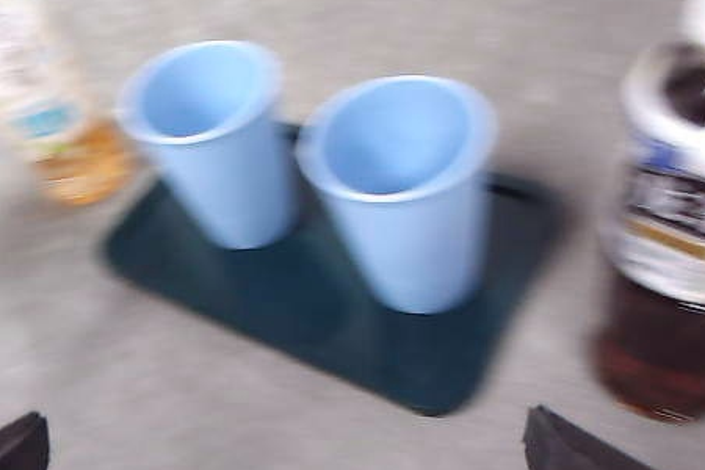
remaining stroke from the jaw tips to the dark bottle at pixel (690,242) = 5in
the tray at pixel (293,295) forward distance from tips along the tool axis = 11in
lateral move to align with the dark bottle = right: 5in
